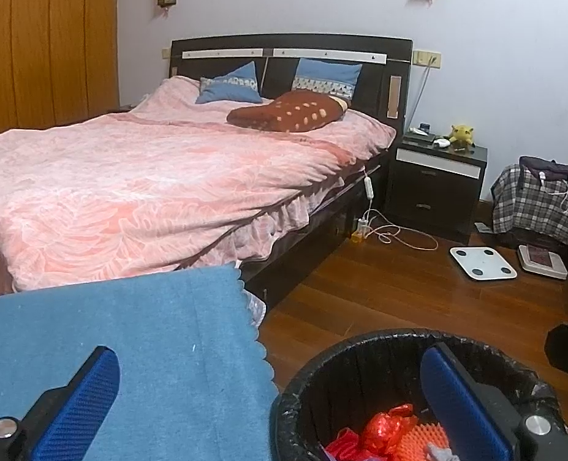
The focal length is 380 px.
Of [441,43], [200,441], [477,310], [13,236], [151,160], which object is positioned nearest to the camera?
[200,441]

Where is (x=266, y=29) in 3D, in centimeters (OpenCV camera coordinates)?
(-11.4, -141.9, 238.5)

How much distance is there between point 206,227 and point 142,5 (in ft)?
9.853

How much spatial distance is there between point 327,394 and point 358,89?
78.50 inches

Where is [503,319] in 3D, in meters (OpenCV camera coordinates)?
(0.883, 0.351, 1.294)

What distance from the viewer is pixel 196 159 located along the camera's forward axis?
1.218 meters

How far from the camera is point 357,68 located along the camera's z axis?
2056 millimetres

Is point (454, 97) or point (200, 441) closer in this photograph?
point (200, 441)

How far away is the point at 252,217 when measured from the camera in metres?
1.106

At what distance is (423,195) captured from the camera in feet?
6.189

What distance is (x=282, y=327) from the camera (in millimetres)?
1265

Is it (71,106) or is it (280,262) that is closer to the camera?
(280,262)

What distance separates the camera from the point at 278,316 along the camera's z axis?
131.5 cm

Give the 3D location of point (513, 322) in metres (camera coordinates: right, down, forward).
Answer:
(0.926, 0.361, 1.275)

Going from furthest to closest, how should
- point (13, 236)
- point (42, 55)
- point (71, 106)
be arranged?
1. point (71, 106)
2. point (42, 55)
3. point (13, 236)

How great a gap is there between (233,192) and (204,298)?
1.734 ft

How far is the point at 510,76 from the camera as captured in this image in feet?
5.619

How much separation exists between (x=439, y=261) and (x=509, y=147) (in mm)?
852

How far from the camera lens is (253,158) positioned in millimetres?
1260

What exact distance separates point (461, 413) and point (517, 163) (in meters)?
2.227

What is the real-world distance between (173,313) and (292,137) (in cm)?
119.9

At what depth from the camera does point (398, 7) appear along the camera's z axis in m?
1.893

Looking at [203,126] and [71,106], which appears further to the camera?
[71,106]
